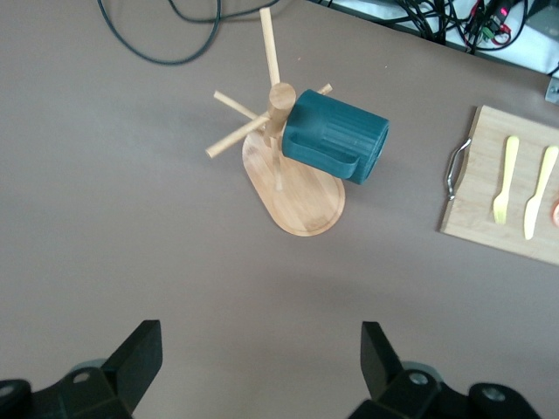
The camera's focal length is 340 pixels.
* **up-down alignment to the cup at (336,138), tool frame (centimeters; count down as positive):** -12
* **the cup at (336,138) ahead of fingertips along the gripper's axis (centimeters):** 19
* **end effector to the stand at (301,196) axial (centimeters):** 44
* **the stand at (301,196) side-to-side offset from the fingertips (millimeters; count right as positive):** 44
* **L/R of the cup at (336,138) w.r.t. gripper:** right
